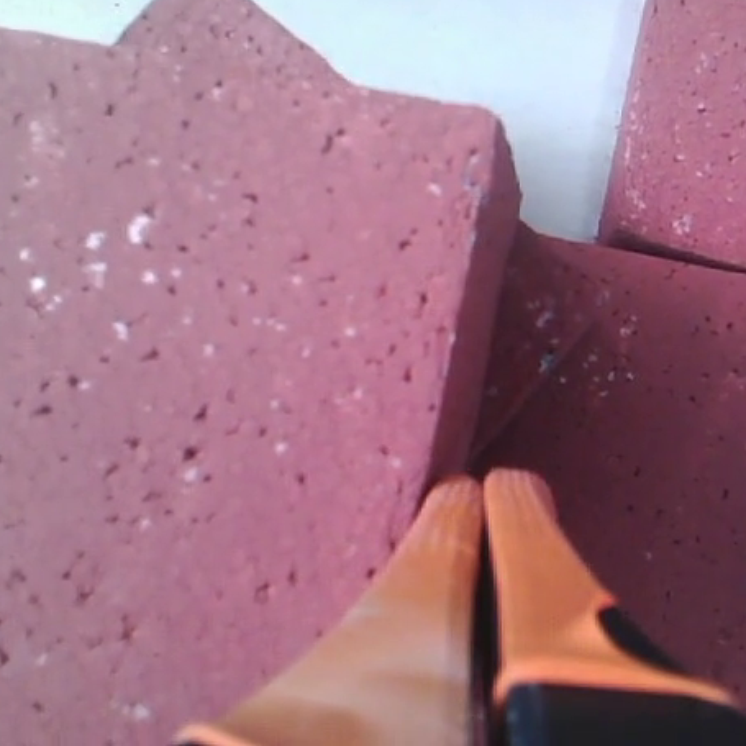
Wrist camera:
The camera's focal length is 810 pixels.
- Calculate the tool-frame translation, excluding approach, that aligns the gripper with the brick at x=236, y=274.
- In the end effector's frame, pointing the fingers straight at the brick at x=236, y=274 calls for a shift of 0.039 m to the left and 0.034 m up.
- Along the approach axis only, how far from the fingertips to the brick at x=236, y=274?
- Still 0.020 m.
